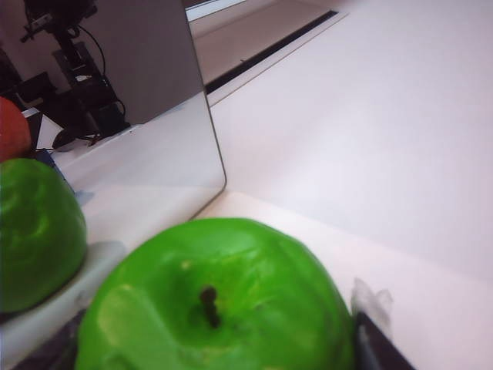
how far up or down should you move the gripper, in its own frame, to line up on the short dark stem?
1 cm up

